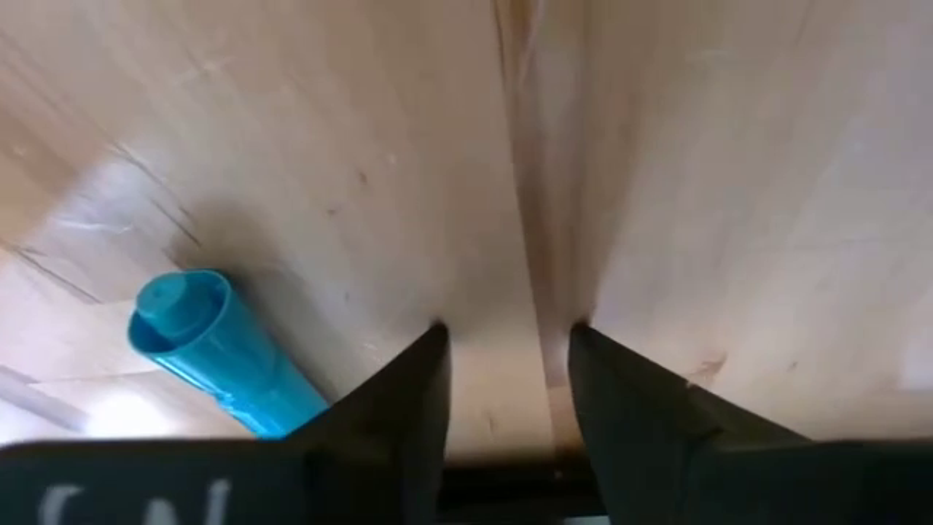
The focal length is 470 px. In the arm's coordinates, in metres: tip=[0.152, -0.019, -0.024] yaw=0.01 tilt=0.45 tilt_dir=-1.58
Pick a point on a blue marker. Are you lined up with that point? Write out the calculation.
Blue marker: at (219, 358)
Spot straight below the gripper: (514, 349)
Gap right in the picture: about -0.056 m
Gap up in the picture: about 0.019 m
Picture right, in the arm's axes = (cos(yaw), sin(yaw)) = (cos(0.01), sin(0.01)) = (1.000, 0.010)
Picture up, in the arm's axes = (-sin(yaw), cos(yaw)) = (-0.010, 1.000)
Move = gap right * picture right + gap up * picture up = -0.056 * (1.000, 0.010) + 0.019 * (-0.010, 1.000) = (-0.056, 0.018) m
New position = tip + move = (0.152, -0.019) + (-0.056, 0.018) = (0.096, -0.001) m
Distance to move = sqrt((-0.056)^2 + 0.018^2) = 0.059 m
Lined up (within 0.02 m)? 0.059 >= 0.02, so no
